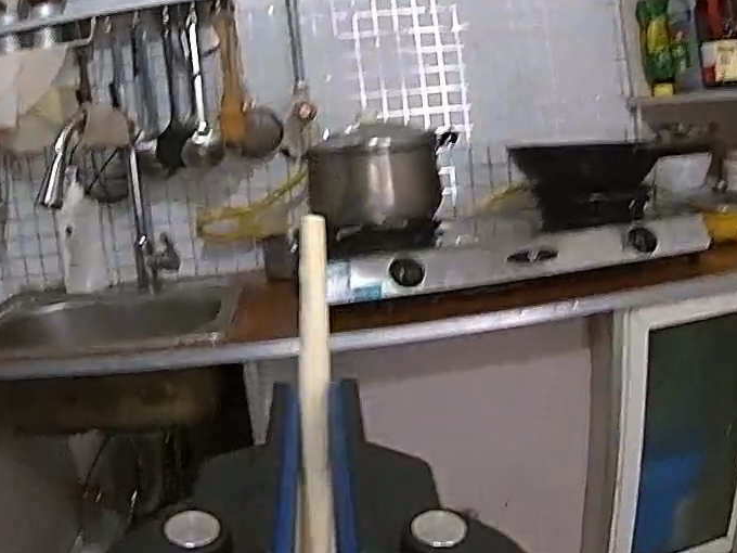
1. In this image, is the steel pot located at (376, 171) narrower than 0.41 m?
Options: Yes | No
Yes
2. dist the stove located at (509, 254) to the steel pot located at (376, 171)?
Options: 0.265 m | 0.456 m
0.265 m
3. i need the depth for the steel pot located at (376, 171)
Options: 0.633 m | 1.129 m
1.129 m
